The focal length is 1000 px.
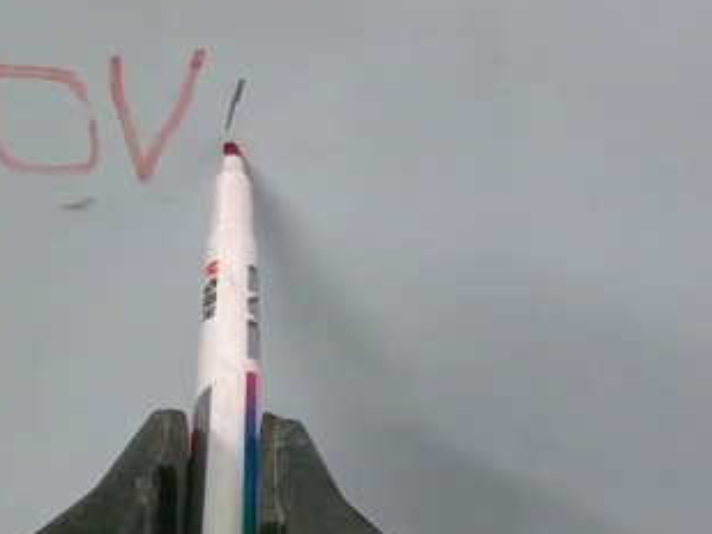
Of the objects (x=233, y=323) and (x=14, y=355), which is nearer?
(x=233, y=323)

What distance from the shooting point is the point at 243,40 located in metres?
0.200

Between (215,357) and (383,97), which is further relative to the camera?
(383,97)

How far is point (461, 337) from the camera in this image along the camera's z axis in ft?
0.788

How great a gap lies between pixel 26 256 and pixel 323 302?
0.067 meters

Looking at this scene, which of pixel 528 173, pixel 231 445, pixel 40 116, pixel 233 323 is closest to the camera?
pixel 231 445

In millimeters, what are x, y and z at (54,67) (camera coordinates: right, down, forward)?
(-61, -40, 197)

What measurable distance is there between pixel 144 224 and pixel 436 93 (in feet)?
0.223

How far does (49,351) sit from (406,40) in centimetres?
10.6

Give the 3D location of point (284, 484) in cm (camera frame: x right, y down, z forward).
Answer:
(-0.8, 2.5, 11.3)

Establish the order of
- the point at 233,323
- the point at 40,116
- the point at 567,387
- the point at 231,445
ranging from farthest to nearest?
1. the point at 567,387
2. the point at 40,116
3. the point at 233,323
4. the point at 231,445

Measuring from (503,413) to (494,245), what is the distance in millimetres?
47

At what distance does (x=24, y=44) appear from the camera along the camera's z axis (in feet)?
0.636

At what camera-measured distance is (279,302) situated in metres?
0.229

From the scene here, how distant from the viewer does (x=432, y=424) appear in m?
0.250

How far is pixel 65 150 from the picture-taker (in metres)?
0.205

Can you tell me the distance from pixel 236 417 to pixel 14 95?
9.6 centimetres

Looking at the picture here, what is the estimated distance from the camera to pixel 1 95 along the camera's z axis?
0.198 meters

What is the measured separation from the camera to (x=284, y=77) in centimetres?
20.5

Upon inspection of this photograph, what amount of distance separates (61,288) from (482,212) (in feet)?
0.313

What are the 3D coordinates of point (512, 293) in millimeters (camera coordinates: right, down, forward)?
(36, 6, 237)

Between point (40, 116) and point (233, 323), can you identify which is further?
point (40, 116)

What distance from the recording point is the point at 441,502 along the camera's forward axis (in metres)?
0.263
